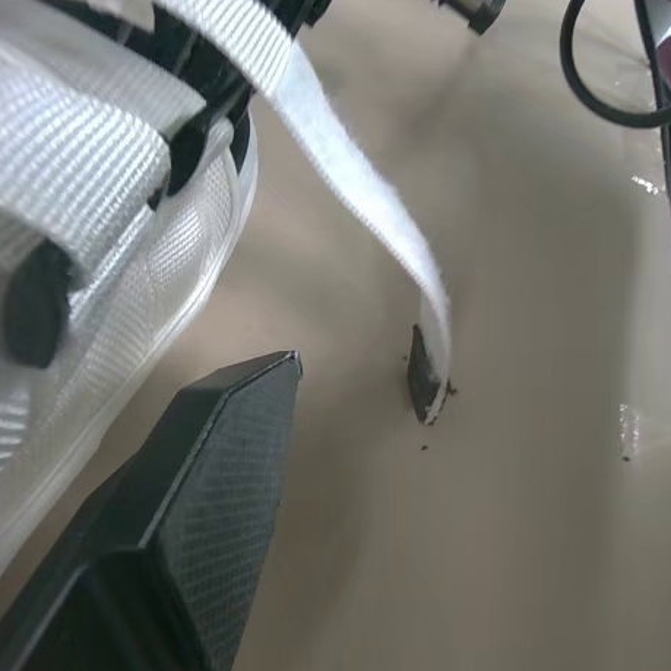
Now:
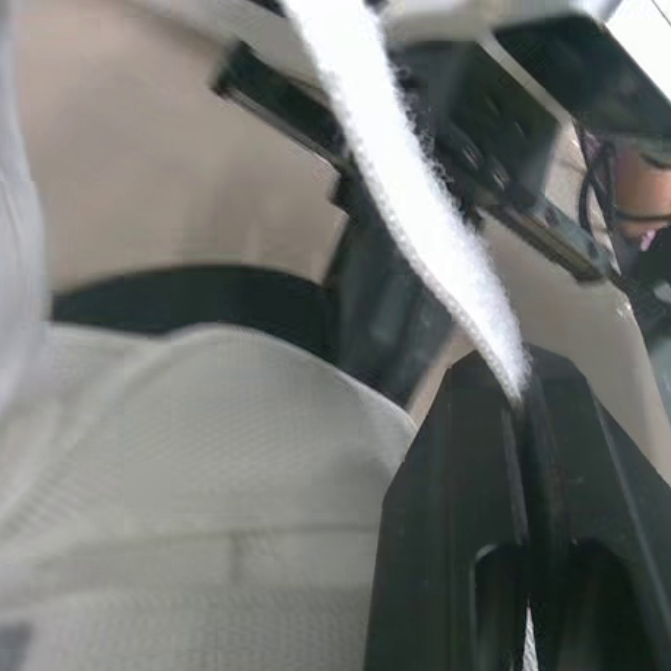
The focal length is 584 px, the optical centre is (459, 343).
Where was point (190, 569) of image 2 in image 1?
out of view
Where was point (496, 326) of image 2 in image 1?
moved
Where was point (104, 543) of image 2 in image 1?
out of view
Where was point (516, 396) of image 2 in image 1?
moved
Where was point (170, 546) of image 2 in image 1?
out of view
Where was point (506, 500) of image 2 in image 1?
on the gripper
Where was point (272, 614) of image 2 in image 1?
out of view
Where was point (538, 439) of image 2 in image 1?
on the gripper
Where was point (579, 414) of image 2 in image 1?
on the gripper
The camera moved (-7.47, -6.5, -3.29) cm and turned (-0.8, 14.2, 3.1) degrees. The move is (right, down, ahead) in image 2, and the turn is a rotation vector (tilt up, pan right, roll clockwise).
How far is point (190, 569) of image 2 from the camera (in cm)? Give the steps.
Match in image 1: out of view, so can't triangulate
Estimated depth ≈ 8.0 cm
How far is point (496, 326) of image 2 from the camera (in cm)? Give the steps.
Match in image 1: it moved, so can't triangulate
Estimated depth ≈ 7.7 cm
